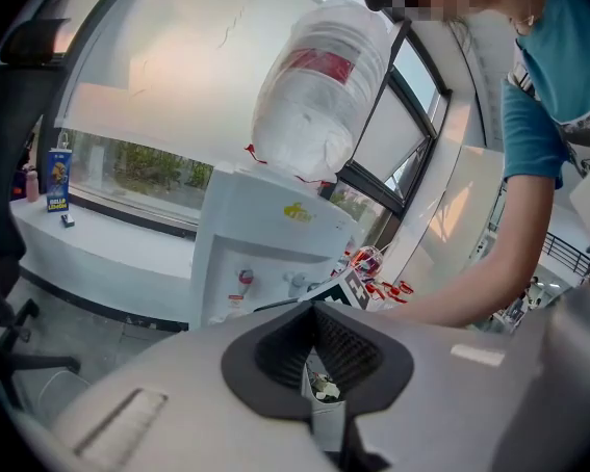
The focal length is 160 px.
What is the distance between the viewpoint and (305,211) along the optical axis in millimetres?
264

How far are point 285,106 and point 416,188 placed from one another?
1.517 metres

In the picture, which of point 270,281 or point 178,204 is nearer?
point 270,281

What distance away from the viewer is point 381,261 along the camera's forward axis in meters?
1.102

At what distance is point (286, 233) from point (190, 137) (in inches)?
28.53

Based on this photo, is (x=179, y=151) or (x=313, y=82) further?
(x=179, y=151)

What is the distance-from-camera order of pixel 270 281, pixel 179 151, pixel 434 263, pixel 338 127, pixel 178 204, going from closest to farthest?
pixel 338 127
pixel 270 281
pixel 179 151
pixel 178 204
pixel 434 263

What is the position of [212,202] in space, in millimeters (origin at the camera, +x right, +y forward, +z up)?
(-118, 210, 47)

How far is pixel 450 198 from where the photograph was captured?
0.919 meters

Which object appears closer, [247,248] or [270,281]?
[247,248]

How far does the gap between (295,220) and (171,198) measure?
32.96 inches

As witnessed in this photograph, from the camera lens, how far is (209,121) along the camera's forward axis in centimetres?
58.2

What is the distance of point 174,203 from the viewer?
2.456 ft

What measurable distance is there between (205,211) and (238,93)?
725 millimetres

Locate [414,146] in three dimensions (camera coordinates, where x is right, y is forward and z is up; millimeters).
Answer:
(1078, 1066, 823)

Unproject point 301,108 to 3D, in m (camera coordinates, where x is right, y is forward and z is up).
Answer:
(0.006, 0.228, 0.223)

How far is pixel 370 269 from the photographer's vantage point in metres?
1.120

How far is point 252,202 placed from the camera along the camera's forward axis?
0.228 m

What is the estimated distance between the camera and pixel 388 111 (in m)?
0.829

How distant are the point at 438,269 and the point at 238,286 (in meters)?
1.404

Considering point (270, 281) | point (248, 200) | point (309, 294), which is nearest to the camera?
point (309, 294)

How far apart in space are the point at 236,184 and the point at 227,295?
0.717 feet

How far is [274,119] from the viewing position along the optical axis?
0.244m
